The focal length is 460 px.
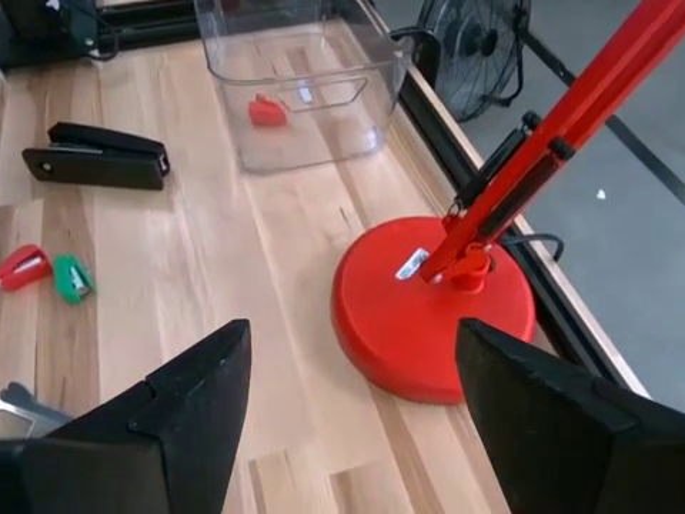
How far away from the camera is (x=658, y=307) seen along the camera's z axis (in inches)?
55.32

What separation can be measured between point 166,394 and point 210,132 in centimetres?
43.8

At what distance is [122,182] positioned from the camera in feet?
1.341

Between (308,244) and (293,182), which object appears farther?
(293,182)

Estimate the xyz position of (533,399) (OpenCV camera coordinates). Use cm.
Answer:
(3.1, 2.3, 7.7)

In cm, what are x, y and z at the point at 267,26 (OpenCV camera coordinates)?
(-9.6, -29.2, 57.7)

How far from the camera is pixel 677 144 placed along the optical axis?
1.857 meters

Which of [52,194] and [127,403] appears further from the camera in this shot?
[52,194]

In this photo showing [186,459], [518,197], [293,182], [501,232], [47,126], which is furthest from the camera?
[47,126]

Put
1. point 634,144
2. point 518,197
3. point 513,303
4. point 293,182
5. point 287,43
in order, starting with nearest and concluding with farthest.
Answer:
1. point 518,197
2. point 513,303
3. point 293,182
4. point 287,43
5. point 634,144

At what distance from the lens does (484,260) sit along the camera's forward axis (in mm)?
310

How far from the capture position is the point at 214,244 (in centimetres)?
38.3

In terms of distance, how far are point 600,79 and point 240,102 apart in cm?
24.6

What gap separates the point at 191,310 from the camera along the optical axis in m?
0.346

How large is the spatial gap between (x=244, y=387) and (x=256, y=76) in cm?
49.3

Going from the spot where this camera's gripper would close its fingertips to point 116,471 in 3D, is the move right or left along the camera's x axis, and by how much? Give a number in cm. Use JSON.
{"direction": "left", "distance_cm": 2.7}

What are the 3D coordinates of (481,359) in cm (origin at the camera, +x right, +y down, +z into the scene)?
(2.8, 2.0, 9.4)

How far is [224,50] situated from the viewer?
21.69 inches

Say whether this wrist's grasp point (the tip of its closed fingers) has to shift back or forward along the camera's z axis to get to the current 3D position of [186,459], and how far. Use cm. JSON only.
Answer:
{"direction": "back", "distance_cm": 4.5}

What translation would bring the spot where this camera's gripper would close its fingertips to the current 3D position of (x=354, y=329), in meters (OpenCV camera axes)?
(0.004, 0.031, 0.209)

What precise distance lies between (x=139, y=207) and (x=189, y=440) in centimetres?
37.8

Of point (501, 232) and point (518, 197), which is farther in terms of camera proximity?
point (501, 232)

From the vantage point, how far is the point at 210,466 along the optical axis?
0.247ft

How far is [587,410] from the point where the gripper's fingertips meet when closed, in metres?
0.053

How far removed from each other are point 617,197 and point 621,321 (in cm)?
52.4

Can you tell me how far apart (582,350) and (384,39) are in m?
0.373

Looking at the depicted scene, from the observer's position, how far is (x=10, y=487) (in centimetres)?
3.4
